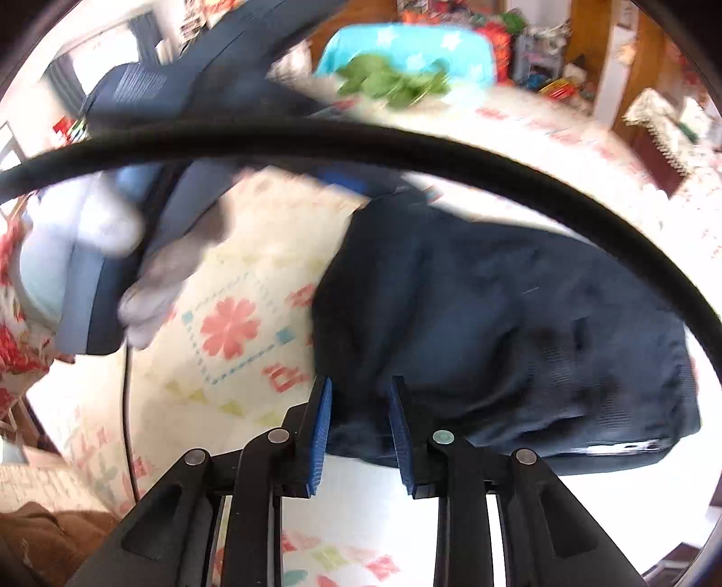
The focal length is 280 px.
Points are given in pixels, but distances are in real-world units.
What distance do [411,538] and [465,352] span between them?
12.2 centimetres

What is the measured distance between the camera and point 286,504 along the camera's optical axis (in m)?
0.143

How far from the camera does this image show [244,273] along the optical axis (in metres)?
0.229

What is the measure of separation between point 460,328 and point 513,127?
1.300 ft

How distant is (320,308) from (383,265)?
51 millimetres

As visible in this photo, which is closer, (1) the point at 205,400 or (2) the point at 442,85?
(1) the point at 205,400

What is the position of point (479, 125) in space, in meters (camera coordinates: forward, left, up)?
(0.317, -0.184, 0.278)

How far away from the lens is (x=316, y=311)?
0.183m

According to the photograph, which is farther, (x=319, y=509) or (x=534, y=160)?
(x=534, y=160)

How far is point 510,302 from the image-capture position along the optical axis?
0.156 metres

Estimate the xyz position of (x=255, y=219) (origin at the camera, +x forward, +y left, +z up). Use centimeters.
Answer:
(25.9, 10.3, 9.3)

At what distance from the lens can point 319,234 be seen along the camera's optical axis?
239 millimetres

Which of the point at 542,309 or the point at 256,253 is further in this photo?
the point at 256,253

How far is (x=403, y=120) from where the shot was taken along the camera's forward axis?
1.089 ft

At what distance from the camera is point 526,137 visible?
0.302 meters

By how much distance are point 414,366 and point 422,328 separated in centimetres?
2.2

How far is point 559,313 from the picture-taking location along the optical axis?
147 millimetres

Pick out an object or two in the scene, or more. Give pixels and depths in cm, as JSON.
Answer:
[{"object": "dark pants", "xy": [497, 325], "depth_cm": 15.2}]
